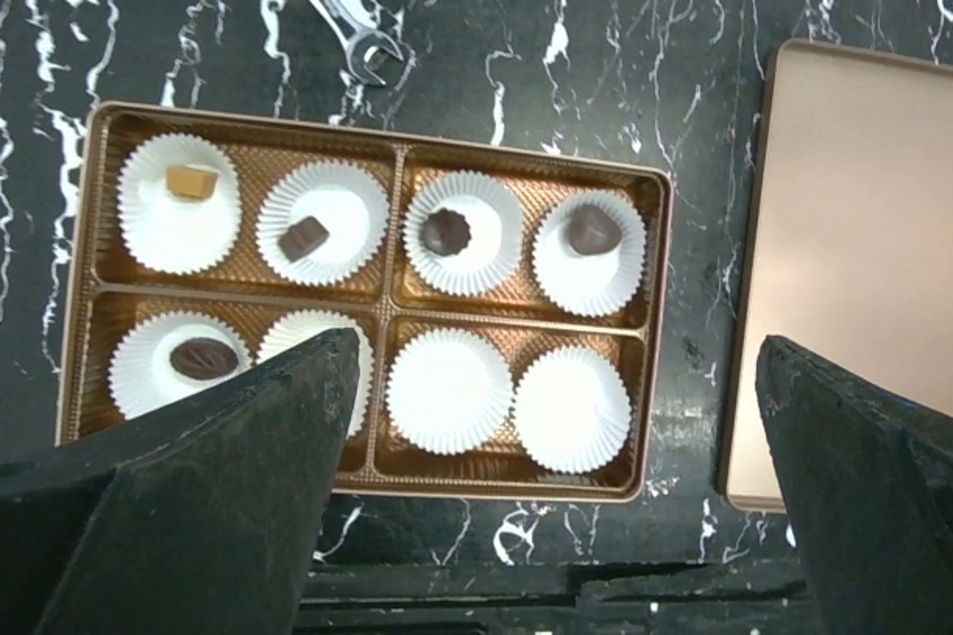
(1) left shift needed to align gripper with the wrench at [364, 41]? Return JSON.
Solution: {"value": true}
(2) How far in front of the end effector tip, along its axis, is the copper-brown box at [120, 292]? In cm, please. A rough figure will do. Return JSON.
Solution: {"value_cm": 14}
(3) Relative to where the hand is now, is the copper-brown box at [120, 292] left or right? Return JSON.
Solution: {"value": "left"}
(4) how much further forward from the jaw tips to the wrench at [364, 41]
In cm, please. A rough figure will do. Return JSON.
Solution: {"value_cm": 29}
